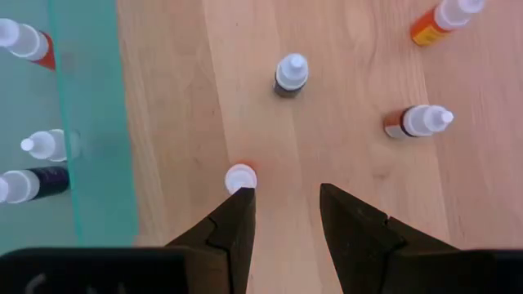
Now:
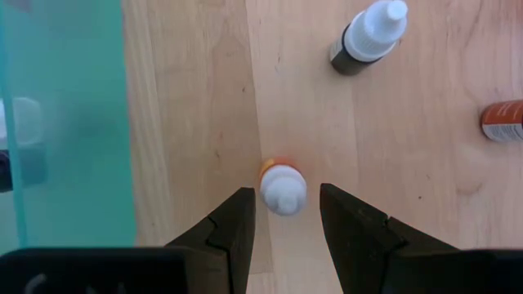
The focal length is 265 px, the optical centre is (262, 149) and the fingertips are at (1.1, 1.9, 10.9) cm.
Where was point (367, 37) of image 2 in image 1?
[286, 77]
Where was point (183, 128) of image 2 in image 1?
[170, 143]
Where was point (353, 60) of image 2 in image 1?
[284, 89]
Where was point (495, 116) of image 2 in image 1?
[389, 120]
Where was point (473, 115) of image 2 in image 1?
[378, 121]
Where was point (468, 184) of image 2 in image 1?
[380, 170]
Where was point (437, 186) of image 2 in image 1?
[359, 173]
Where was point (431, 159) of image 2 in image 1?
[352, 154]
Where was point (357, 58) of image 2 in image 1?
[286, 88]
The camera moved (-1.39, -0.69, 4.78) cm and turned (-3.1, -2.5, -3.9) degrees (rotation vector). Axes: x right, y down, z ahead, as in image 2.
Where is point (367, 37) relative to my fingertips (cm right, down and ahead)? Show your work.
In image 1: (286, 77)
Lens distortion: small
With the camera's turn undone = (286, 77) rotated by (3.1, 2.5, 3.9) degrees = (304, 63)
Disparity in x = 304 − 367 = -63 px
Pixels from centre = 304 − 262 = 42 px
Depth = (focal length × move right − pixels from centre × move ahead) / disparity = (265 × (-1.39) − 42 × 4.78) / (-63) = (-368.35 − 200.76) / (-63) = -569.11 / (-63) = 9.0 cm
Right of the camera = (x − centre x) × depth / focal length = (367 − 262) × 9.0 / 265 = 3.6 cm
Down from the camera = (y − centre y) × depth / focal length = (37 − 149) × 9.0 / 265 = -3.8 cm
From the fingertips = (right, down, depth) − fingertips = (3.6, -3.8, 9.0) − (1.1, 1.9, 10.9) = (2.5, -5.7, -1.9) cm
Between the fingers? no
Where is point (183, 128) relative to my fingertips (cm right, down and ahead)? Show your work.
In image 1: (170, 143)
Lens distortion: small
With the camera's turn undone = (170, 143) rotated by (3.1, 2.5, 3.9) degrees = (184, 123)
Disparity in y = 123 − 128 = -5 px, too small to triangulate
Depth by eye ≈ 12.9 cm
Right of the camera = (x − centre x) × depth / focal length = (183 − 262) × 12.9 / 265 = -3.8 cm
Down from the camera = (y − centre y) × depth / focal length = (128 − 149) × 12.9 / 265 = -1.0 cm
From the fingertips = (right, down, depth) − fingertips = (-3.8, -1.0, 12.9) − (1.1, 1.9, 10.9) = (-4.9, -2.9, 2.0) cm
Between the fingers? no
